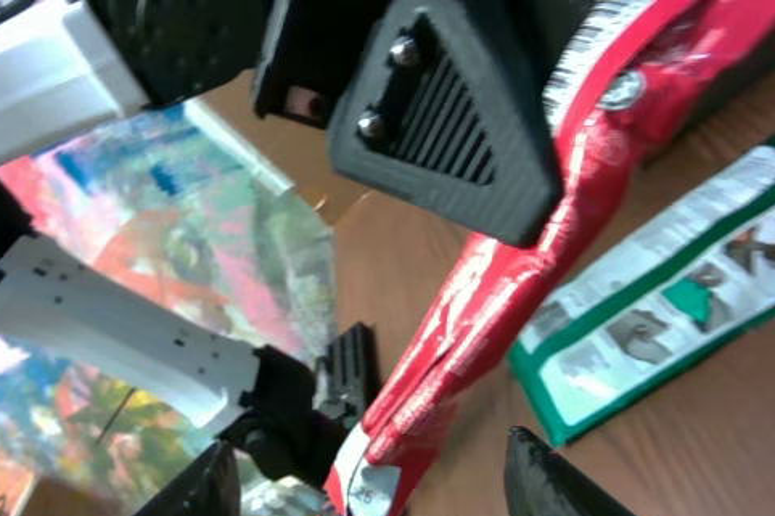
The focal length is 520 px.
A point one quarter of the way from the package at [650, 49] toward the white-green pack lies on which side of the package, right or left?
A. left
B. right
B.
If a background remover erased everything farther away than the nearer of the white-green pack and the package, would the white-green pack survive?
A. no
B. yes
A.
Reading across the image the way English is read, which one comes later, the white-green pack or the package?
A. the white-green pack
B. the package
A.
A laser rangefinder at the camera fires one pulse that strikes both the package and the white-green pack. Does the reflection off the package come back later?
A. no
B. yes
A.
